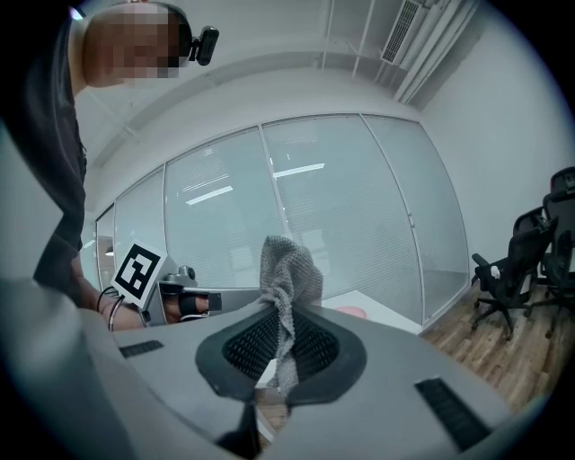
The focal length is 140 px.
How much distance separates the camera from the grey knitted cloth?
Close to 0.102 m.

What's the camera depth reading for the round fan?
This photo doesn't show any round fan.

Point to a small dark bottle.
There isn't a small dark bottle in this view.

